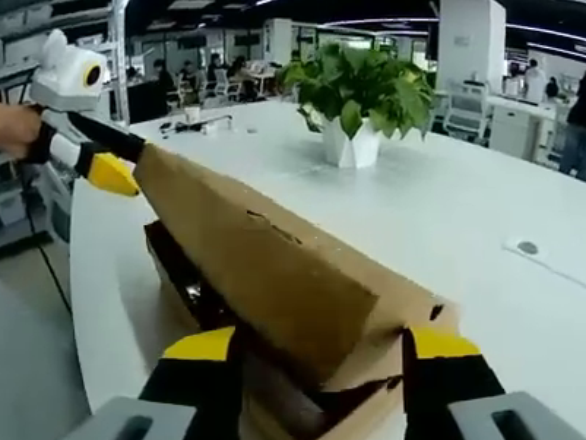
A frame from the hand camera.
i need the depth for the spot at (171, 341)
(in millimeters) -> The camera is 291mm from the spot at (171, 341).
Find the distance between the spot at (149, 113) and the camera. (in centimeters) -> It's 236.6cm away.
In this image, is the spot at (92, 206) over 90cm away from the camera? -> no
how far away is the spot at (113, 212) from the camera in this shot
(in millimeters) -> Estimated at 546mm.
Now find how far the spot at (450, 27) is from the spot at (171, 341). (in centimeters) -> I'd say 593.2cm.
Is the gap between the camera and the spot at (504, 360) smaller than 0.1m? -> no
